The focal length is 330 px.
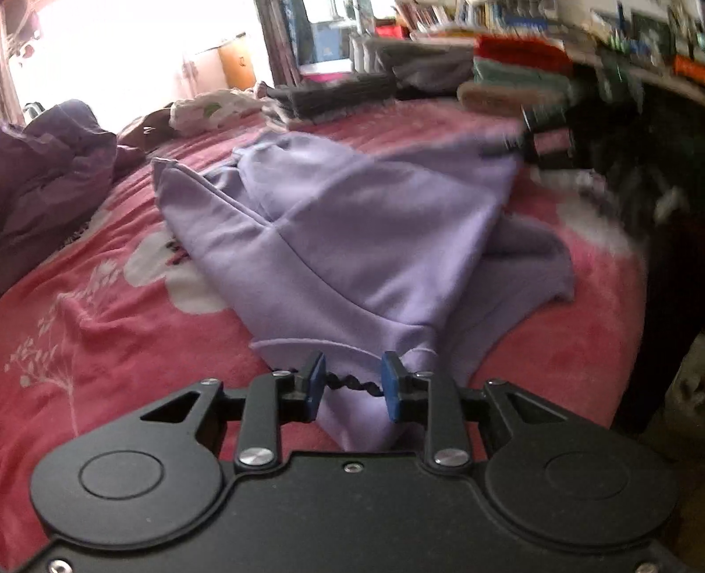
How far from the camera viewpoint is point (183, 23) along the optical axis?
87.08 inches

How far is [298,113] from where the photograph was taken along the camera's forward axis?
0.49 meters

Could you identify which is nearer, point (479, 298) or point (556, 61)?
point (479, 298)

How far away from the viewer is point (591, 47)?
707 mm

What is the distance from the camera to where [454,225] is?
0.23 metres

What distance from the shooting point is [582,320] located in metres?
0.18

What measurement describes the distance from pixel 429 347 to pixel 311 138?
32.0 cm

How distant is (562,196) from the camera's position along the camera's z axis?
0.947 feet

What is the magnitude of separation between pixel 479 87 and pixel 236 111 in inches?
22.37

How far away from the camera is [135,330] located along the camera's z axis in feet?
0.72

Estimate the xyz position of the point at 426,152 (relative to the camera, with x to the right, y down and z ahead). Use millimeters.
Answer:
(68, -123, 282)

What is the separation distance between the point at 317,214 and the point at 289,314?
0.273 ft

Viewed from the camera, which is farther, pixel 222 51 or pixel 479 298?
pixel 222 51

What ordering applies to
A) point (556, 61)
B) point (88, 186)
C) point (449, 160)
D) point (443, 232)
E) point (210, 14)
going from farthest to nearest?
point (210, 14), point (88, 186), point (556, 61), point (449, 160), point (443, 232)

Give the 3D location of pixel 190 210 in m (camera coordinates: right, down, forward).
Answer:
(-0.172, -0.080, 0.315)

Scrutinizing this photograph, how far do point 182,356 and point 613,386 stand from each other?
0.893 ft

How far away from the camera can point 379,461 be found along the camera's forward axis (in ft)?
0.20
